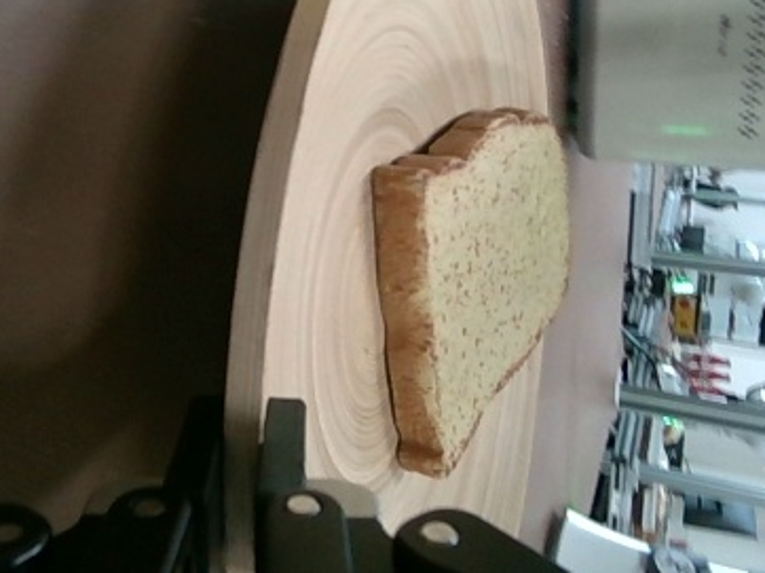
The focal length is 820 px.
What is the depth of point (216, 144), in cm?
21.6
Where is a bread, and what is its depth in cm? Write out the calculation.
Location: (470, 210)
Edges: (466, 116), (481, 416)
Span in pixels = sqrt((481 - 466)**2 + (416 - 116)**2) = 300 px
True span ~ 11.5 cm
Distance = focal length * true span / span in pixels = 820 * 11.5 / 300 = 31.4 cm
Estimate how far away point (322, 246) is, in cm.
22.4
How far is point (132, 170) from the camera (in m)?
0.186
